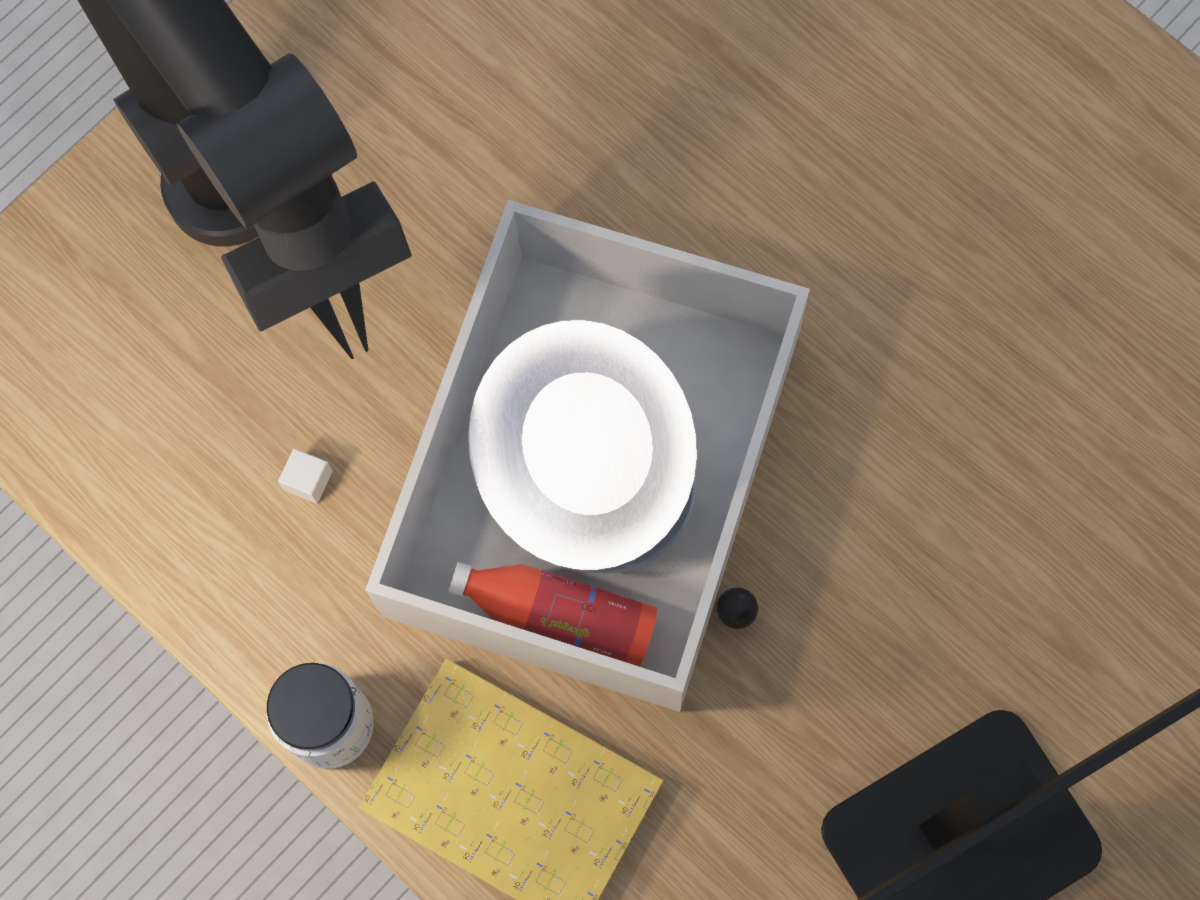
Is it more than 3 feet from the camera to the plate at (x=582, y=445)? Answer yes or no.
yes

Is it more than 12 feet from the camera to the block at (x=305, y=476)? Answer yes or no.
no

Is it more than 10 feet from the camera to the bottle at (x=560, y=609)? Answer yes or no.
no

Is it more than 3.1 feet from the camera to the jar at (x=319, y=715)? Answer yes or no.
yes

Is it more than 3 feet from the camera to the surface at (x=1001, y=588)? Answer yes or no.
yes

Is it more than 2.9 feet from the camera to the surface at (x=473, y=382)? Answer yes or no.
yes

